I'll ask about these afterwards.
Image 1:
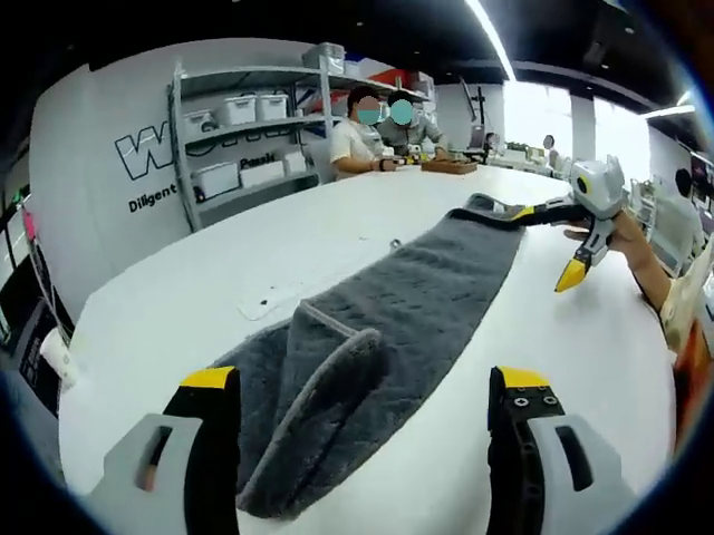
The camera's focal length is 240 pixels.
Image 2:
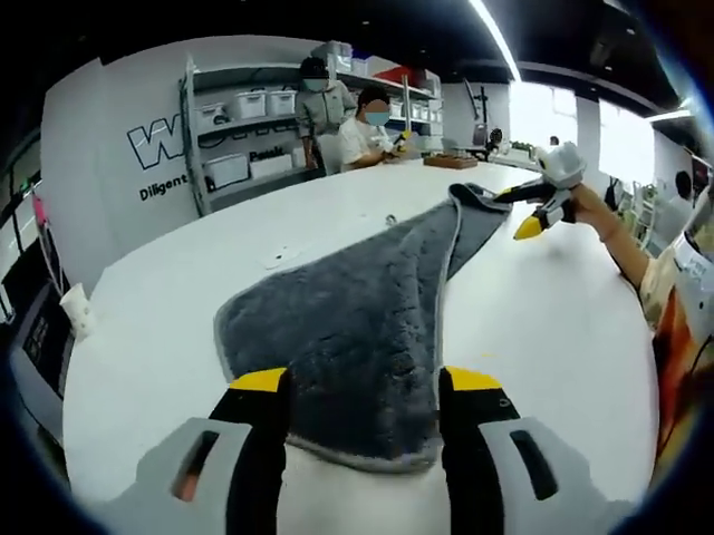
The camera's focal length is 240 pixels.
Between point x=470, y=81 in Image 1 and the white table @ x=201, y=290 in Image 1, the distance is 6.65 metres.
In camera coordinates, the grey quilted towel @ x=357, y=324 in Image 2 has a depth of 0.22 metres.
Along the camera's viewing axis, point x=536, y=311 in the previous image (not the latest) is 0.23 metres out.
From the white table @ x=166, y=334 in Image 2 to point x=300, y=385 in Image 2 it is 0.21 metres.
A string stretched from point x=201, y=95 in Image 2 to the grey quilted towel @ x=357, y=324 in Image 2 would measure 2.73 metres.
